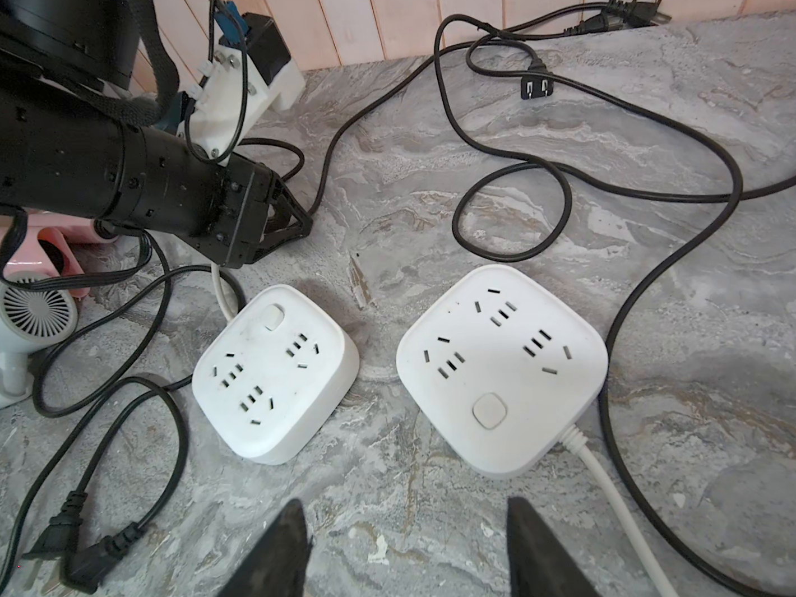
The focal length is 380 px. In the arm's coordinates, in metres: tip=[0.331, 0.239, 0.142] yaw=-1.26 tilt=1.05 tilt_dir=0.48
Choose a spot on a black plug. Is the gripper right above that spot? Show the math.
Black plug: pixel (84, 566)
Going straight down, the gripper lands at: (480, 541)
Error right in the image: about -0.240 m
Error up in the image: about -0.013 m
Image right, in the arm's axes = (cos(yaw), sin(yaw)) = (cos(-1.26), sin(-1.26)) = (0.306, -0.952)
Image up, in the arm's axes = (-sin(yaw), cos(yaw)) = (0.952, 0.306)
Move = error right * image right + error up * image up = -0.240 * (0.306, -0.952) + (-0.013) * (0.952, 0.306) = (-0.086, 0.225) m
New position = tip + move = (0.331, 0.239) + (-0.086, 0.225) = (0.245, 0.464) m
Length of the move = sqrt((-0.086)^2 + 0.225^2) = 0.241 m
Lined up (within 0.02 m)? 0.241 >= 0.02, so no
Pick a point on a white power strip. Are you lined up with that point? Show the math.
White power strip: pixel (275, 370)
Going straight down, the gripper lands at: (480, 541)
Error right in the image: about -0.122 m
Error up in the image: about 0.091 m
Image right, in the arm's axes = (cos(yaw), sin(yaw)) = (cos(-1.26), sin(-1.26)) = (0.306, -0.952)
Image up, in the arm's axes = (-sin(yaw), cos(yaw)) = (0.952, 0.306)
Move = error right * image right + error up * image up = -0.122 * (0.306, -0.952) + 0.091 * (0.952, 0.306) = (0.049, 0.144) m
New position = tip + move = (0.331, 0.239) + (0.049, 0.144) = (0.380, 0.383) m
Length of the move = sqrt(0.049^2 + 0.144^2) = 0.152 m
Lined up (within 0.02 m)? 0.152 >= 0.02, so no
